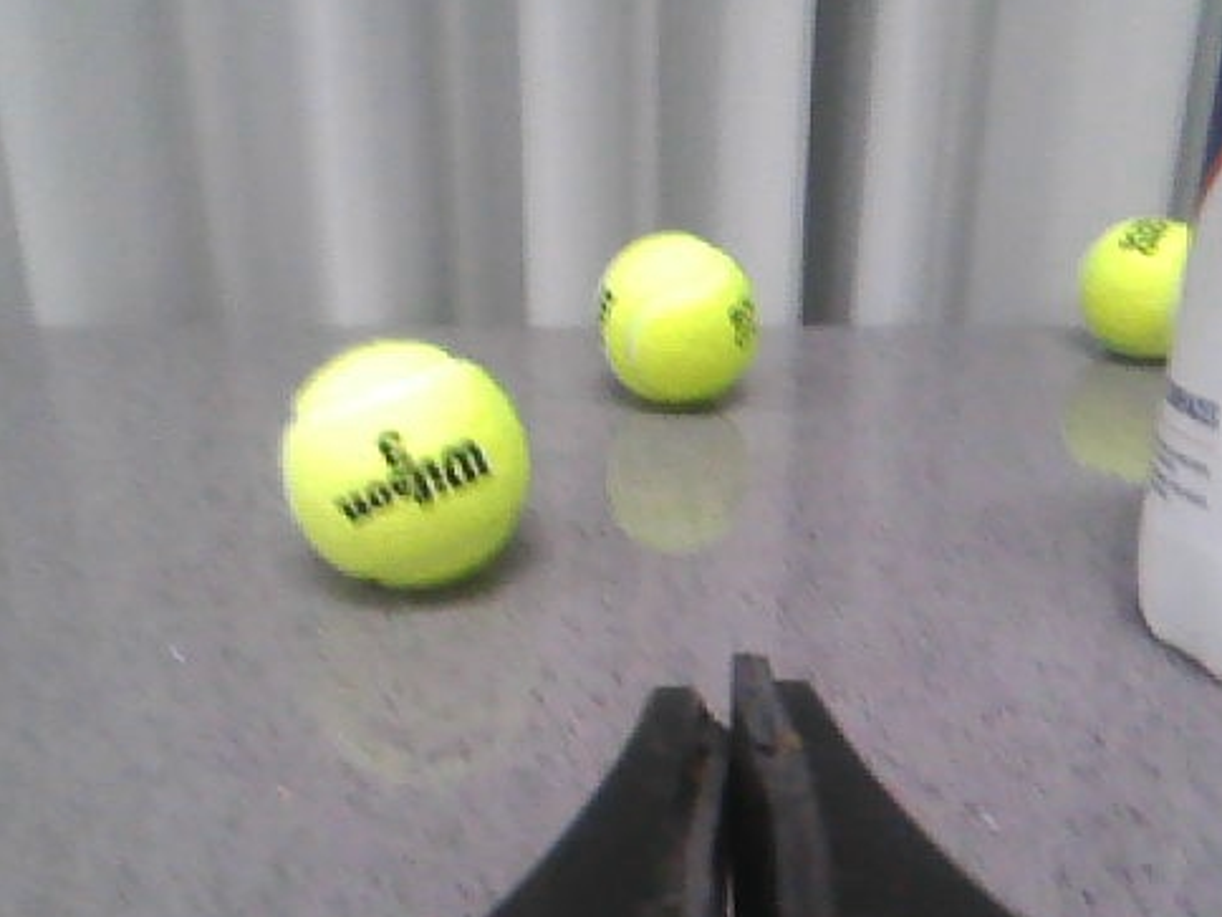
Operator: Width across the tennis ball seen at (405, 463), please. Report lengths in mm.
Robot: 67
